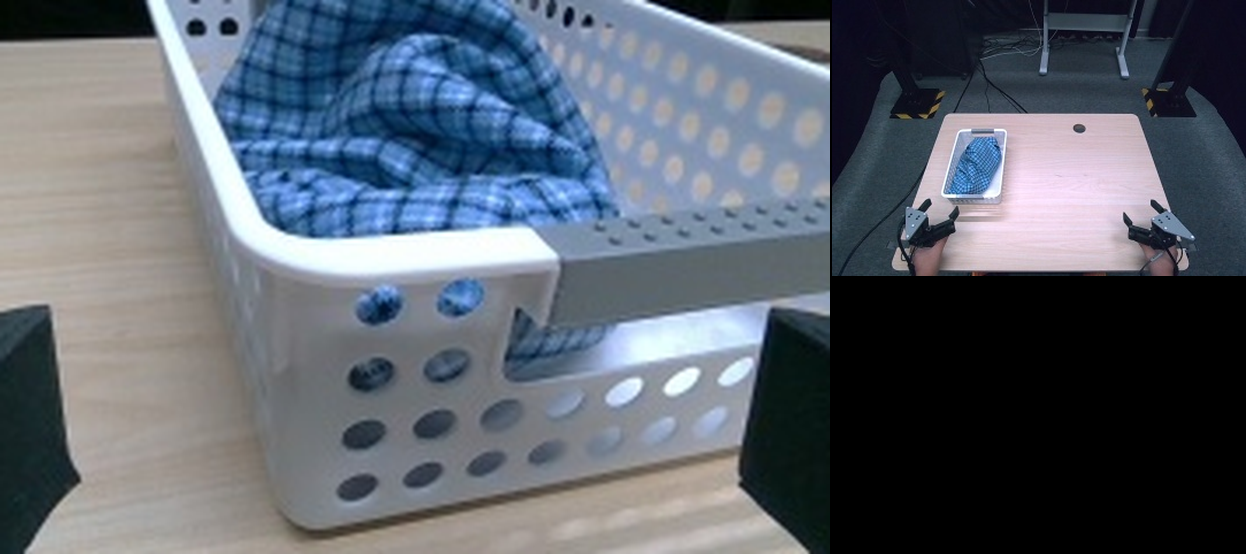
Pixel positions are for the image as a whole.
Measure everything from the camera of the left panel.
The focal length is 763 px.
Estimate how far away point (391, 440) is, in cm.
14.6
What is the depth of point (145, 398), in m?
0.197
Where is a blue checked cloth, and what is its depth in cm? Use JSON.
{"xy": [408, 110], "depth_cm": 20.4}
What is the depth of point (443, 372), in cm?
13.9
